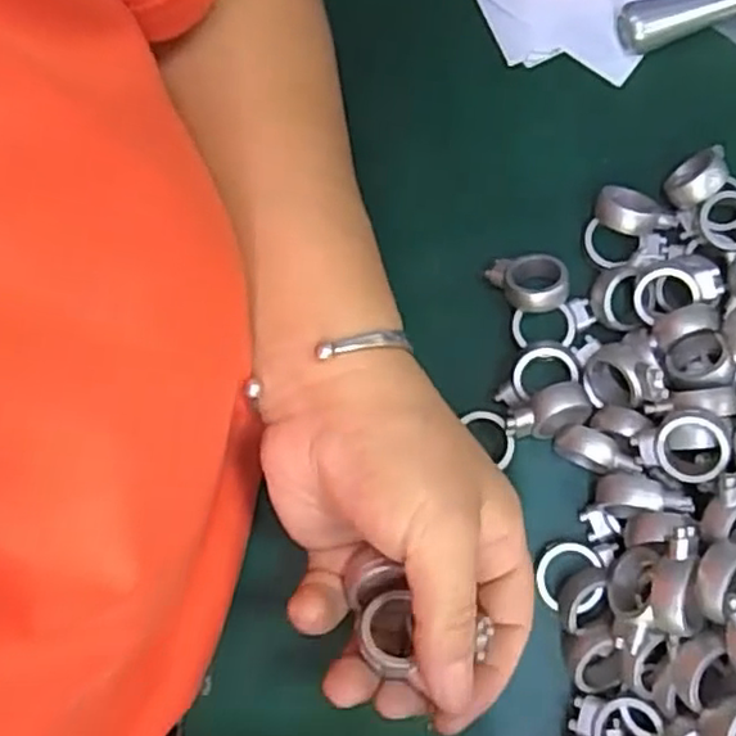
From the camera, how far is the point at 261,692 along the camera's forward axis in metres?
0.313

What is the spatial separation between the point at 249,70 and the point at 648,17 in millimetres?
174

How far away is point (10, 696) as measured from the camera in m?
0.209

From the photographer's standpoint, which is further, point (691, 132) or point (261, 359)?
point (691, 132)

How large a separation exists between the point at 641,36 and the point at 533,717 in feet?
0.919

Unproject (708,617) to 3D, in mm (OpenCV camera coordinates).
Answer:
(113, 81, 247)

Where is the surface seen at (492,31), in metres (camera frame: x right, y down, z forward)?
(0.059, -0.155, 0.343)

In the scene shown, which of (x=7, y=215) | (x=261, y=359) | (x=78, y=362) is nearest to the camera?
(x=7, y=215)

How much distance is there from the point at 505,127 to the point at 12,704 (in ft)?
0.876

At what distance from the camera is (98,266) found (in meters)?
0.199

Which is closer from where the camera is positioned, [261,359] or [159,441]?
[159,441]

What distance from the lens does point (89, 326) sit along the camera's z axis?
7.91 inches

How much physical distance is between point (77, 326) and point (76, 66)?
0.195 ft

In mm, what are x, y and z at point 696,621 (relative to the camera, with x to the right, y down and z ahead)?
(110, 83, 248)

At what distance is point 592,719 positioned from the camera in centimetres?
27.4

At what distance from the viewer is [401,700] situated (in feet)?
0.829

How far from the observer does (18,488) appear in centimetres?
19.9

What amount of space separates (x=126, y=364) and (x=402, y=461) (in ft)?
0.262

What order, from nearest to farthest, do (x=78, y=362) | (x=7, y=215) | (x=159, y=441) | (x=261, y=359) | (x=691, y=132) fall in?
(x=7, y=215) < (x=78, y=362) < (x=159, y=441) < (x=261, y=359) < (x=691, y=132)

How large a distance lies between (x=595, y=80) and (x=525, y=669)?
250 mm

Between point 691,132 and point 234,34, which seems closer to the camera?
point 234,34

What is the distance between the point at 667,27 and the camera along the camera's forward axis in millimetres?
314

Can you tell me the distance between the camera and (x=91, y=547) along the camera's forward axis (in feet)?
0.720
